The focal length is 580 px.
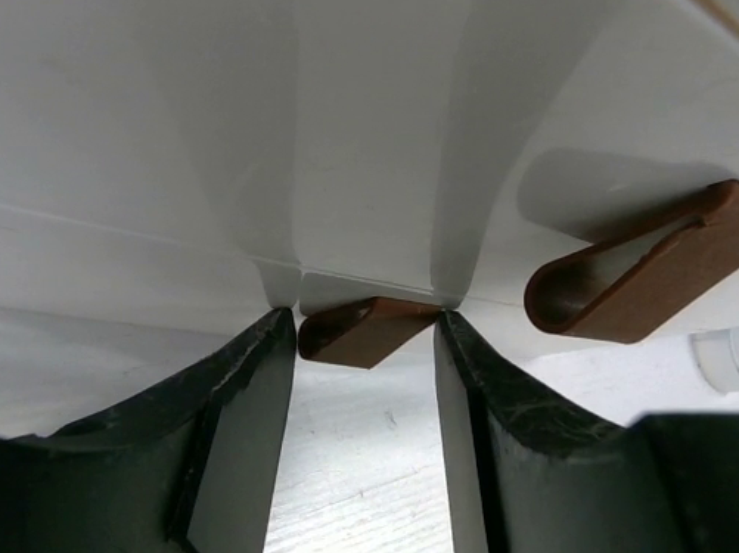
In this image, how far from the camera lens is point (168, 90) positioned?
0.062 meters

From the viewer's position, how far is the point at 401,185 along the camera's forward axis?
8.1cm

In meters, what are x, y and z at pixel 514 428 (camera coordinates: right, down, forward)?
(0.018, 0.019, 0.074)

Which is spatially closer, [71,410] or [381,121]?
[381,121]

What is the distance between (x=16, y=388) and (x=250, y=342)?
0.217 feet

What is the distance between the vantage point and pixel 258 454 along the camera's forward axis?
11.3 cm

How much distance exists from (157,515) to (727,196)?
0.080m

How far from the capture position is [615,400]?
0.276 m

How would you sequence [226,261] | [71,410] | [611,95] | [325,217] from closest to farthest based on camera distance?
[611,95], [325,217], [226,261], [71,410]

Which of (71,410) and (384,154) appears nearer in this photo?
(384,154)

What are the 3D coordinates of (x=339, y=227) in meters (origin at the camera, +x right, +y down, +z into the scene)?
(-0.005, -0.008, 0.095)

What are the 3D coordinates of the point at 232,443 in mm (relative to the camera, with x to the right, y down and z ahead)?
(-22, 27, 95)

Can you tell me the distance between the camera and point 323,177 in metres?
0.079

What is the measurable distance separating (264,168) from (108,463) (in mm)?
40

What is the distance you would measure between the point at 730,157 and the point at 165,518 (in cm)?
8.1

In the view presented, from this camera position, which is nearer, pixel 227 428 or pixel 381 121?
pixel 381 121

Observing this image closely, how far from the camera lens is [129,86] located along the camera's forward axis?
0.061 metres

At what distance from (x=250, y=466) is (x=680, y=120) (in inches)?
3.48

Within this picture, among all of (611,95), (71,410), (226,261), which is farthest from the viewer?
(71,410)

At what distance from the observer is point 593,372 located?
27.1 cm

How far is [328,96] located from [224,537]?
69 mm

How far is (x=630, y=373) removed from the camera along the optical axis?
0.944 feet

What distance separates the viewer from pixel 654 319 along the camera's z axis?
0.311 ft
